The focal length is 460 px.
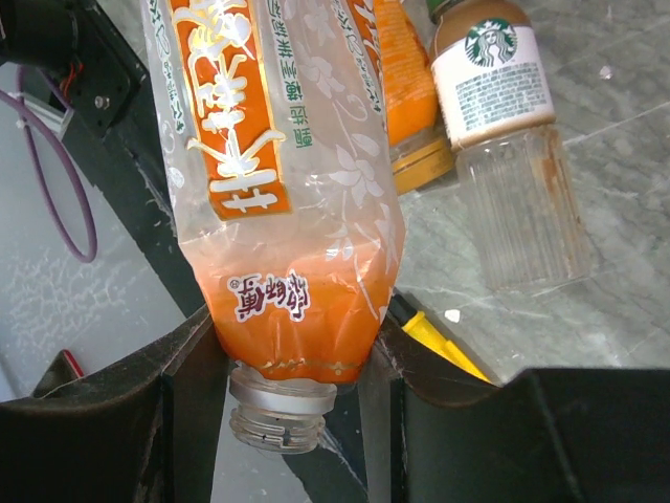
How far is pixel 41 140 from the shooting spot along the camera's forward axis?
1.505ft

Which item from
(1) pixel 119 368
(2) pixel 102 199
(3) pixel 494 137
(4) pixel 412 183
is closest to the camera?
(1) pixel 119 368

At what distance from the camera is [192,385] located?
9.6cm

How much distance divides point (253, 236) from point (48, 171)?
456 mm

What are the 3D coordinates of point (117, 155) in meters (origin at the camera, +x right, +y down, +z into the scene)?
(-0.201, -0.088, 0.409)

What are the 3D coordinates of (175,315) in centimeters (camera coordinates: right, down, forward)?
(-14.6, 5.9, 40.7)

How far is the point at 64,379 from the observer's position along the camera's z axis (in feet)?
1.60

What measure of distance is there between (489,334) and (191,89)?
242 millimetres

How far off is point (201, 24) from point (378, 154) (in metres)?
0.05

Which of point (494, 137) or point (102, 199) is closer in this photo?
point (494, 137)

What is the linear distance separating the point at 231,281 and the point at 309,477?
303 mm

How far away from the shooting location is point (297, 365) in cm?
11.0

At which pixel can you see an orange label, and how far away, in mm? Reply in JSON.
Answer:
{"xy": [265, 115], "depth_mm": 103}

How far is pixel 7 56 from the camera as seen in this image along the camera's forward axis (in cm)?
35.0

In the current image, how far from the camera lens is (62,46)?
1.268 ft

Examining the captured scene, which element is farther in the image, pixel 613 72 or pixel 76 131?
pixel 76 131

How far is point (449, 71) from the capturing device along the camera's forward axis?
0.23 meters

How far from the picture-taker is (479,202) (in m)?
0.24
